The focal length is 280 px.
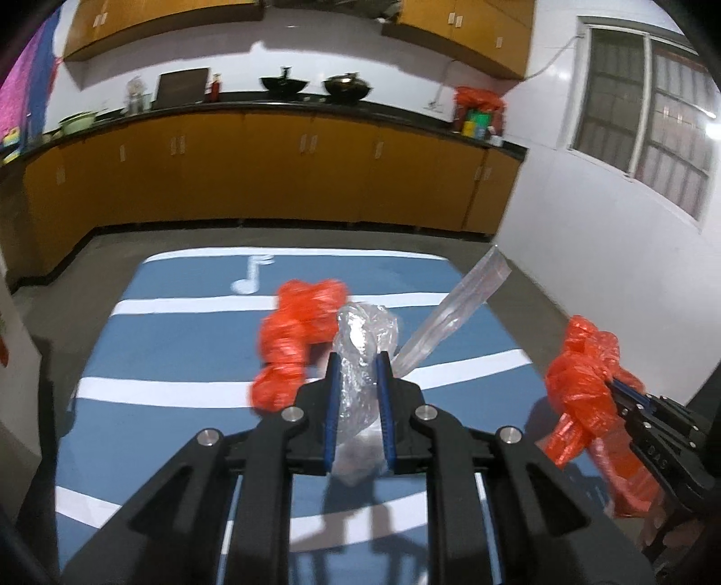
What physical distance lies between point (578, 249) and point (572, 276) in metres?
0.180

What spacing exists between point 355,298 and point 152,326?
10.53 inches

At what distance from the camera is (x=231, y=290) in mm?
340

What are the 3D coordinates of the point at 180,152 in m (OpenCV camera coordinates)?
(-0.991, -0.789, 1.144)

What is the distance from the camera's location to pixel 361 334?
124 mm

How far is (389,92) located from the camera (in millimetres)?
1662

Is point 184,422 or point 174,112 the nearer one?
point 184,422

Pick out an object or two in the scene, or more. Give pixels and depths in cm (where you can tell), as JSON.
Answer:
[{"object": "blue striped table", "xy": [180, 351], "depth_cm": 24.5}, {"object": "crumpled clear plastic bag", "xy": [365, 342]}, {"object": "long clear strip", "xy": [450, 311]}]

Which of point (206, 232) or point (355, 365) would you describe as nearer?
point (355, 365)

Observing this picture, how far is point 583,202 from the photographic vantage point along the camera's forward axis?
1.211m

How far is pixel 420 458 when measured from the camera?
0.061m

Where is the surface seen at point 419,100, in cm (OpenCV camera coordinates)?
(46.9, -151.3, 173.2)

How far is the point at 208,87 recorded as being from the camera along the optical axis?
1306 millimetres

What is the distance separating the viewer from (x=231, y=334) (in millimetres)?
282

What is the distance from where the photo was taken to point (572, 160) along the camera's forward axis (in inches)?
48.12

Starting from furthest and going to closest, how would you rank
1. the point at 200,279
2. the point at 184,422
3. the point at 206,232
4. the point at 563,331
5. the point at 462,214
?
the point at 462,214, the point at 206,232, the point at 563,331, the point at 200,279, the point at 184,422

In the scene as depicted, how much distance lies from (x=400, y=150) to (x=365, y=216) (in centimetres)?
47.8

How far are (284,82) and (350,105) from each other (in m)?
0.465
